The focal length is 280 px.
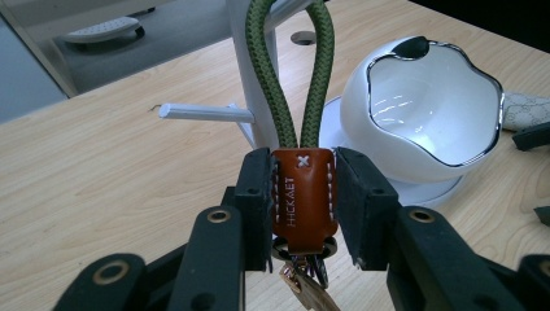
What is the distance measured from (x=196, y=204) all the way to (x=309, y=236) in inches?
8.27

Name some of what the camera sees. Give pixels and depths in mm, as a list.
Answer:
- white bowl (433, 105): 290 mm
- thin white peg (197, 113): 133 mm

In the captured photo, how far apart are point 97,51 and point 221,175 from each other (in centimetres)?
165.4

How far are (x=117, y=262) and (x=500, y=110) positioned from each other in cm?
29.4

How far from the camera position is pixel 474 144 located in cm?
24.1

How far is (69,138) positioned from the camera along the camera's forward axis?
1.155 ft

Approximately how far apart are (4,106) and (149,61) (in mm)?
621

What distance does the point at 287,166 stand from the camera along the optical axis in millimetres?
95

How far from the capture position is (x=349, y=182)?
0.087 metres

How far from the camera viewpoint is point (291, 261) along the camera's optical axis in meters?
0.099

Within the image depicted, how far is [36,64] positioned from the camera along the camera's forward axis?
1.097 metres

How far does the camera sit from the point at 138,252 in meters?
0.254

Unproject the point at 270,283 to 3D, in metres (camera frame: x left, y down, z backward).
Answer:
(0.004, 0.106, -0.233)

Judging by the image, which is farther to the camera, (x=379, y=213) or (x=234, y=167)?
(x=234, y=167)

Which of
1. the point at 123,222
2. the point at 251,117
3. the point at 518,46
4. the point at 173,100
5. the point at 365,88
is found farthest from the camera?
the point at 518,46

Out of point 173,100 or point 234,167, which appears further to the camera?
point 173,100

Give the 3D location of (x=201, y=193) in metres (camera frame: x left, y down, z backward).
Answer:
(0.076, 0.039, -0.291)

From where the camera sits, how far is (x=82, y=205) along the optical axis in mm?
288
